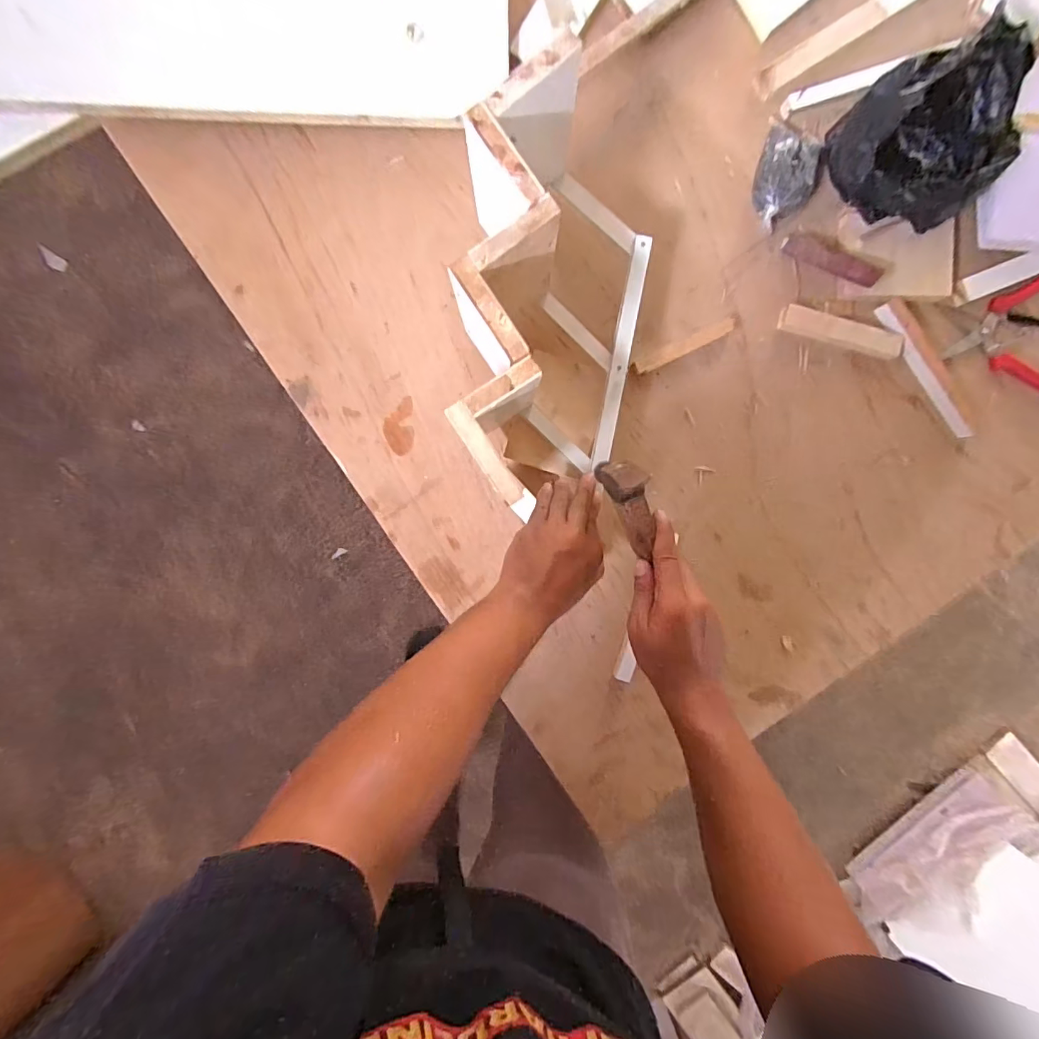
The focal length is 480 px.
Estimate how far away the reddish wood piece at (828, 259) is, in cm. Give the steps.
Edge pixels: (786, 237), (882, 278)
True span ~ 11.8 cm
Apparent span = sqrt((882 - 786)**2 + (278 - 237)**2) = 104 px
Distance from the camera = focal length * true span / apparent span = 480 * 11.8 / 104 = 54.5 cm
